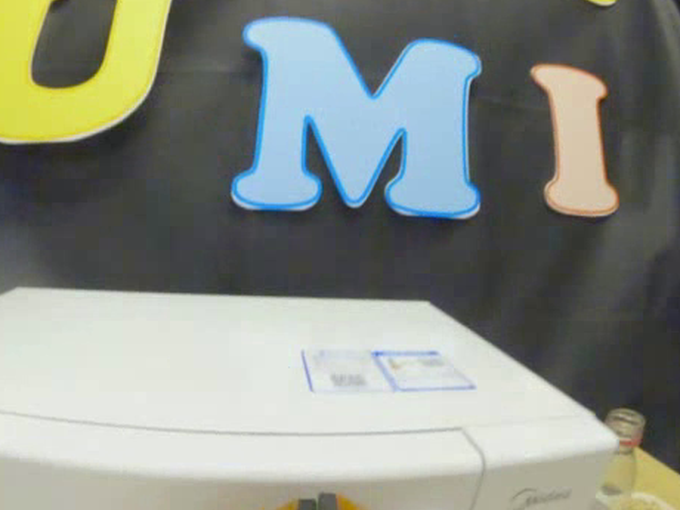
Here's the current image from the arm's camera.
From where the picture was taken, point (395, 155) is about 0.652 m away.
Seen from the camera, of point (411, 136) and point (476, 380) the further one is point (411, 136).
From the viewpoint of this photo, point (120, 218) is 0.568 m away.
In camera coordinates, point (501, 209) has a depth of 0.685 m.
